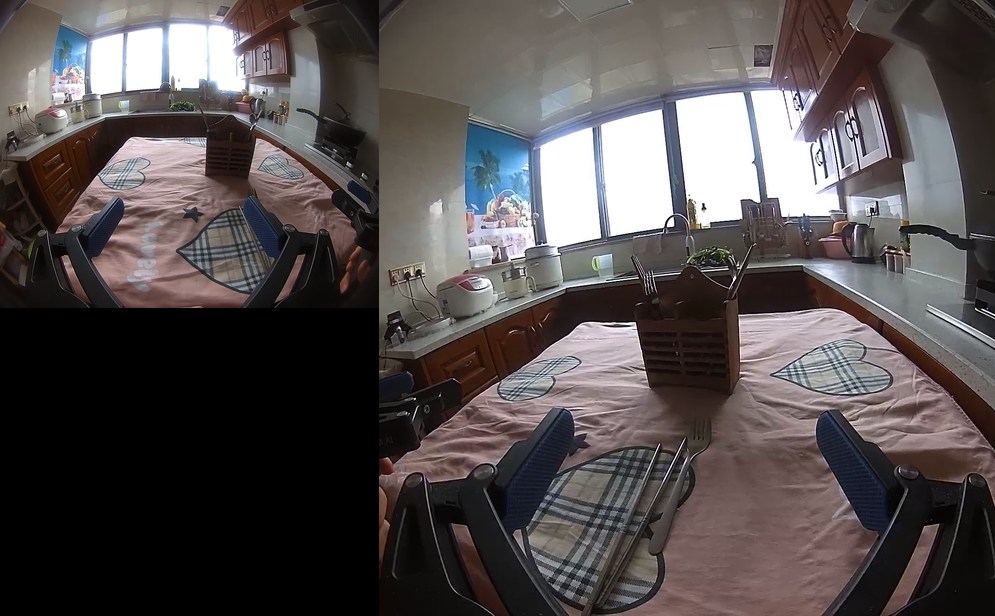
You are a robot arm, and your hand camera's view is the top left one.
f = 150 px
Input: please estimate depth for the wooden slatted utensil holder at x=229, y=155
Output: 0.414 m
Input: Based on this photo, what's the distance between the table at x=166, y=189 and the wooden slatted utensil holder at x=229, y=155?
Output: 0.205 m
Input: distance from camera to the spot at pixel x=108, y=100?
Output: 1.941 m
Input: What's the depth of the table at x=166, y=189 in this frame?
Output: 0.379 m
Input: Work out how far the spot at pixel x=173, y=237 is from the camera's viewpoint.
Output: 0.240 m
Input: Checking: how far is the spot at pixel x=148, y=249 from my camera right now?
Output: 0.211 m
